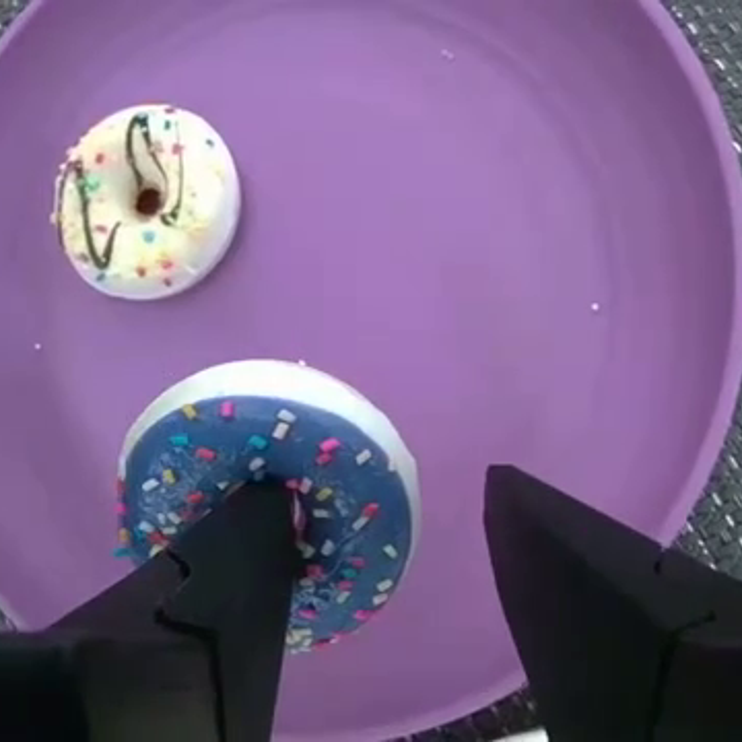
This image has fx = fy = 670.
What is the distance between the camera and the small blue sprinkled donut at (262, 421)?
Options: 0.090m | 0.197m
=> 0.090m
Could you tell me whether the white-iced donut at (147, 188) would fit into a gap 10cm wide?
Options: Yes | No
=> Yes
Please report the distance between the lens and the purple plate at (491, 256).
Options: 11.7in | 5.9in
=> 5.9in
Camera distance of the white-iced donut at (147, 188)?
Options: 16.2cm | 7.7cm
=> 16.2cm
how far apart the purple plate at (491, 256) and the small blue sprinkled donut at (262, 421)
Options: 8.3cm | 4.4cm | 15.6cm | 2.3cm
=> 8.3cm
